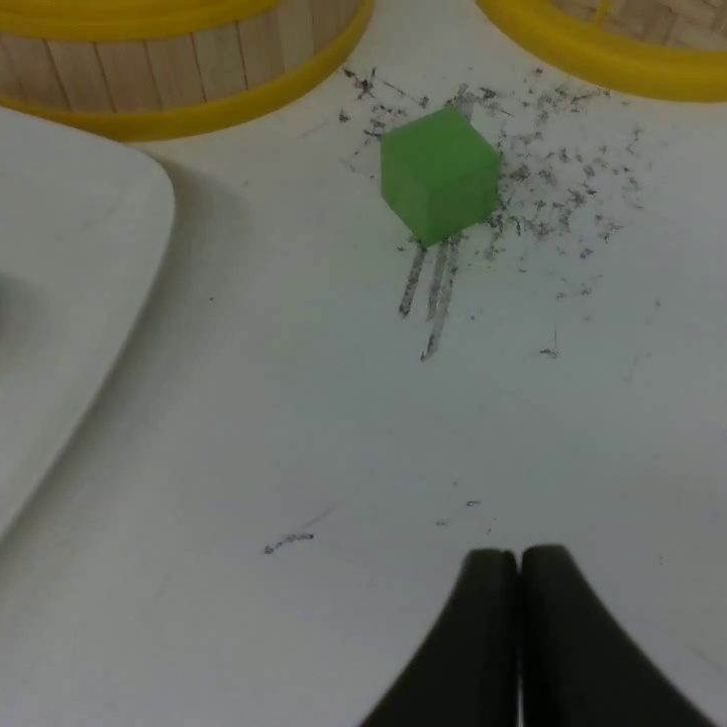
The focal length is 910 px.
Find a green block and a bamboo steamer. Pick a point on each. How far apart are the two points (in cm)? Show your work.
Green block: pixel (438, 158), depth ≈ 34.9 cm
Bamboo steamer: pixel (137, 69), depth ≈ 35.6 cm
Difference in the image plane ≈ 12.2 cm
Depth difference = 35.6 - 34.9 = 0.7 cm
Total distance = √(difference in the image plane² + depth difference²) = √(12.2² + 0.7²) = 12.2 cm
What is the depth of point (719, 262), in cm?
37.7
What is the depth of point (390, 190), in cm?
36.9
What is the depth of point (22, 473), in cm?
29.8
